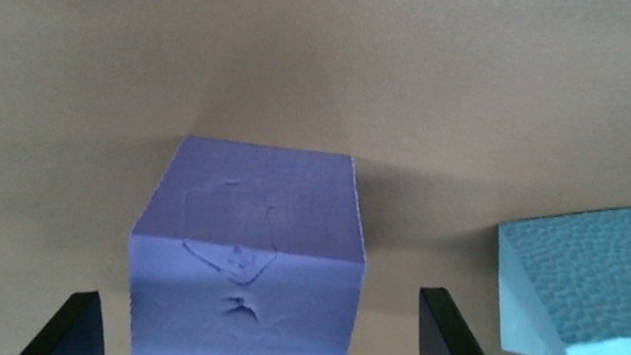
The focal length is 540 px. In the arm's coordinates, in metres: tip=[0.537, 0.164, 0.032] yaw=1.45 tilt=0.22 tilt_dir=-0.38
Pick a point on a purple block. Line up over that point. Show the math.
Purple block: at (245, 274)
Spot straight below the gripper: (261, 298)
Offset right in the picture ≈ -0.001 m
Offset up in the picture ≈ 0.026 m
Picture right, in the arm's axes = (cos(yaw), sin(yaw)) = (cos(1.45), sin(1.45)) = (0.121, 0.993)
Picture up, in the arm's axes = (-sin(yaw), cos(yaw)) = (-0.993, 0.121)
Move = offset right × picture right + offset up × picture up = -0.001 × (0.121, 0.993) + 0.026 × (-0.993, 0.121) = (-0.026, 0.002) m
Goal = tip + move = (0.537, 0.164) + (-0.026, 0.002) = (0.511, 0.166) m
Distance to move = √((-0.026)² + 0.002²) = 0.026 m
Lined up before the move (within 0.02 m)? 0.026 ≥ 0.02, so no
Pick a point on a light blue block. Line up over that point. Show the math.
Light blue block: at (613, 288)
Spot straight below the gripper: (261, 298)
Offset right in the picture ≈ 0.105 m
Offset up in the picture ≈ 0.005 m
Picture right, in the arm's axes = (cos(yaw), sin(yaw)) = (cos(1.45), sin(1.45)) = (0.121, 0.993)
Picture up, in the arm's axes = (-sin(yaw), cos(yaw)) = (-0.993, 0.121)
Move = offset right × picture right + offset up × picture up = 0.105 × (0.121, 0.993) + 0.005 × (-0.993, 0.121) = (0.008, 0.105) m
Goal = tip + move = (0.537, 0.164) + (0.008, 0.105) = (0.545, 0.269) m
Distance to move = √(0.008² + 0.105²) = 0.105 m
Lined up before the move (within 0.02 m)? 0.105 ≥ 0.02, so no
